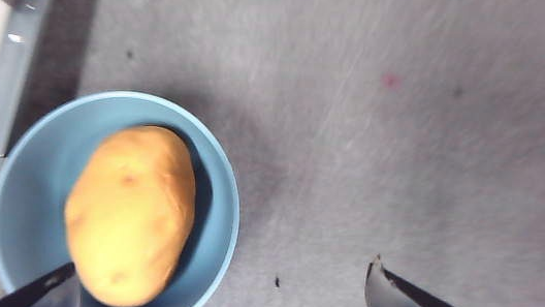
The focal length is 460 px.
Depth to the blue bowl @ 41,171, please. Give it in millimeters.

251 mm

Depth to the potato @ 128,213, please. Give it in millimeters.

219 mm

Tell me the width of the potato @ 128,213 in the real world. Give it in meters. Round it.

0.06 m

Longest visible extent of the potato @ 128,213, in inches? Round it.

4 in

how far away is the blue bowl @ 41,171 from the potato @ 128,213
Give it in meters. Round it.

0.07 m

